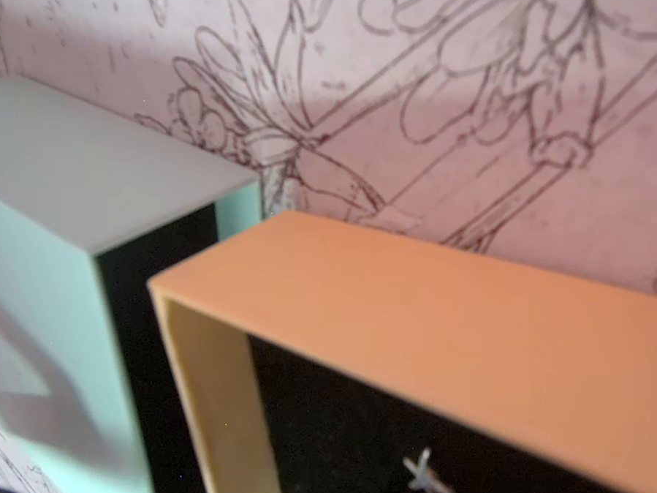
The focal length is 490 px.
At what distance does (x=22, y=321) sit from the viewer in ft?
0.362

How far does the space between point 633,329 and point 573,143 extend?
23 millimetres

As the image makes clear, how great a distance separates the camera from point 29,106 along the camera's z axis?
0.129 metres

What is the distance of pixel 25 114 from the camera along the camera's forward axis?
0.407 feet

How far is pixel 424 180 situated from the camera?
0.255 feet

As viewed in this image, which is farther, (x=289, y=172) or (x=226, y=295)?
(x=289, y=172)

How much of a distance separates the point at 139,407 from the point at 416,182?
2.49 inches

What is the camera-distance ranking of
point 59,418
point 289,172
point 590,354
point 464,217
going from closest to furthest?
point 590,354 < point 464,217 < point 289,172 < point 59,418

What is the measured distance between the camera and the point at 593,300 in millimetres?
62

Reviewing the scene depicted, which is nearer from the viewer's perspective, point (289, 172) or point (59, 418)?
point (289, 172)

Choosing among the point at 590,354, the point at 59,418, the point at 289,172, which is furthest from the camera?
the point at 59,418

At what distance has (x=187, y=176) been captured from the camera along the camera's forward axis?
99 mm

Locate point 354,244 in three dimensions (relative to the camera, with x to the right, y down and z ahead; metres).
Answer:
(0.005, 0.000, 0.083)

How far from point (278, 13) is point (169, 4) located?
2.9 cm

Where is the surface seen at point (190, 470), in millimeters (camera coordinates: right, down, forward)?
(-29, 46, 114)

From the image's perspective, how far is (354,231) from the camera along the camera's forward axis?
3.43 inches

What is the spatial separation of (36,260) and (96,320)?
0.60 inches

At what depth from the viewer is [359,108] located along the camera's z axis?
81 mm

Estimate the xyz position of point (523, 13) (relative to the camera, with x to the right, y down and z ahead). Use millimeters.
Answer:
(25, -27, 59)

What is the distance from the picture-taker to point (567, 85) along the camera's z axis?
5.9cm

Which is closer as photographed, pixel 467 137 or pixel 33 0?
pixel 467 137

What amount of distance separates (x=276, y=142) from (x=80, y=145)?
0.144 ft

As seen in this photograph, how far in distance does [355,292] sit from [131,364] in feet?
0.147
